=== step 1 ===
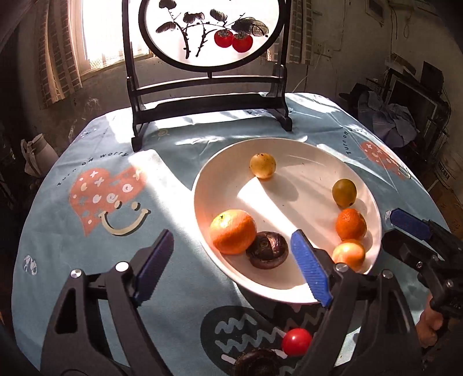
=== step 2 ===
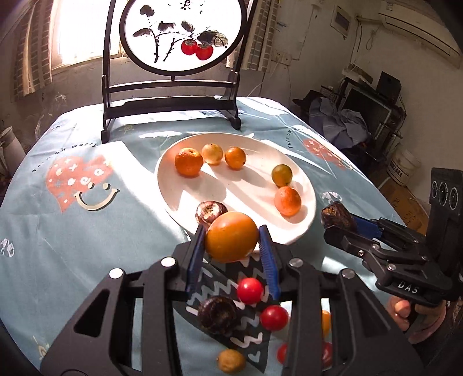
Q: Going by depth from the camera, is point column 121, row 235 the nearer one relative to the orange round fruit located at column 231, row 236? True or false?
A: false
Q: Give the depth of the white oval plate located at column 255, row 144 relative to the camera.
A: About 367 mm from the camera.
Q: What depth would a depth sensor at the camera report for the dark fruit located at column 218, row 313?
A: Around 138 mm.
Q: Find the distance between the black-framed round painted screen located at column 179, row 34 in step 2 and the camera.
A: 292 mm or so.
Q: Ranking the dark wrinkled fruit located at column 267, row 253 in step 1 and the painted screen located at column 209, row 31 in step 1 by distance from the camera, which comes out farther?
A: The farther one is the painted screen.
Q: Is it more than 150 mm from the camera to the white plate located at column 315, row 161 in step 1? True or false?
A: true
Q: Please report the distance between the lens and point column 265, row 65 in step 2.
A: 864 mm from the camera.
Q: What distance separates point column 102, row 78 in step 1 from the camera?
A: Depth: 661 mm.
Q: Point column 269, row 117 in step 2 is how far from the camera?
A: It's 555 mm away.
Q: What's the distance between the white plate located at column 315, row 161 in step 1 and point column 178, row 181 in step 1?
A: ~230 mm
